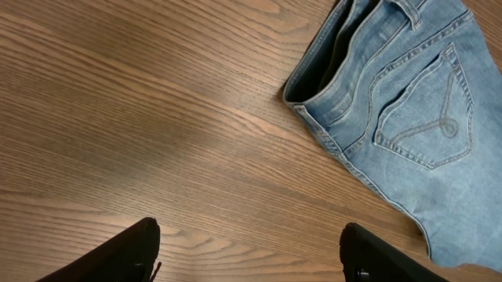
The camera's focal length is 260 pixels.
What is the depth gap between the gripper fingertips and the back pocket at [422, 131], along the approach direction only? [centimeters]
25.6cm.
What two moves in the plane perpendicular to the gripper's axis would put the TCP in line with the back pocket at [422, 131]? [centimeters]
Right by 24.0cm, then down by 7.2cm.
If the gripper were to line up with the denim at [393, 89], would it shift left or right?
Right.
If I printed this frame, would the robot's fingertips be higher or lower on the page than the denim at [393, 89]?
Lower.
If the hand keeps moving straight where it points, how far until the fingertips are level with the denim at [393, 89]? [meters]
0.257m.
